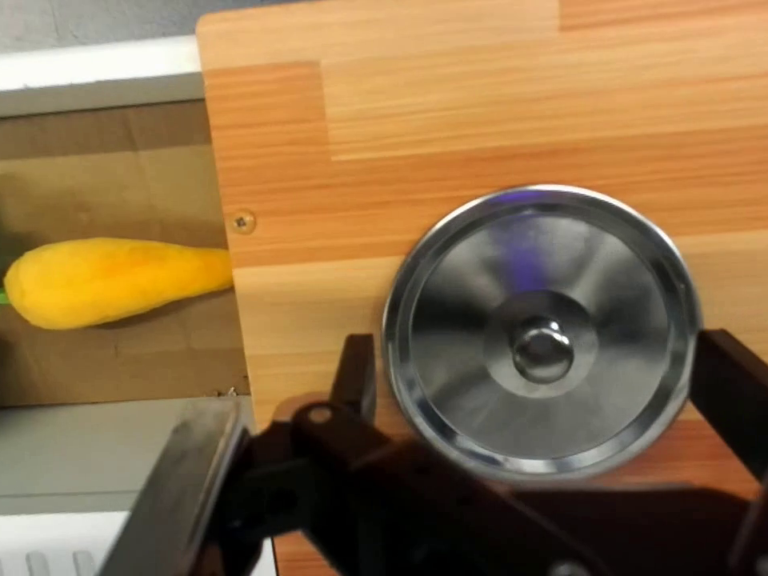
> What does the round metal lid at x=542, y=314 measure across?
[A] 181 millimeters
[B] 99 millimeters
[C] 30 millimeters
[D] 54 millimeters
[B] 99 millimeters
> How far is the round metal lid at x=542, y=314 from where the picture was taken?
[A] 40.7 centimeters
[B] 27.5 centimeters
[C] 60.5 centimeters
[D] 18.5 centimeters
[D] 18.5 centimeters
